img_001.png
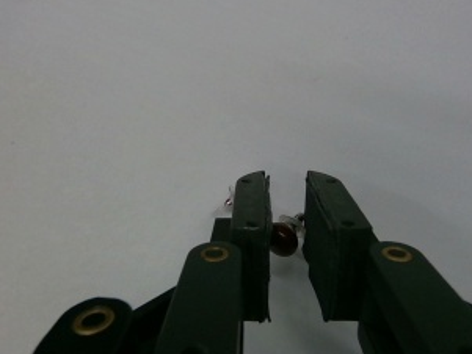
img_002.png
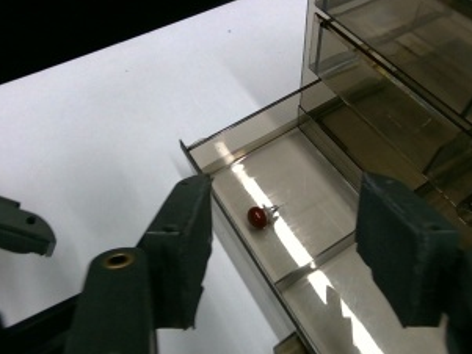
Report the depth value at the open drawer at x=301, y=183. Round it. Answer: ~0.18 m
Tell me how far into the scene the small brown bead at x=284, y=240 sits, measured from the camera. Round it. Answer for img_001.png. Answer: ~0.09 m
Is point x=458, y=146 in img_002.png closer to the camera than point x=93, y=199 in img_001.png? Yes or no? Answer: yes
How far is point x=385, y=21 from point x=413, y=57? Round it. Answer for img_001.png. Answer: ~0.03 m
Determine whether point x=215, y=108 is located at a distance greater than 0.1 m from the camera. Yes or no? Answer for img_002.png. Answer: yes
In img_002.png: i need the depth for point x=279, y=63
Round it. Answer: ~0.24 m
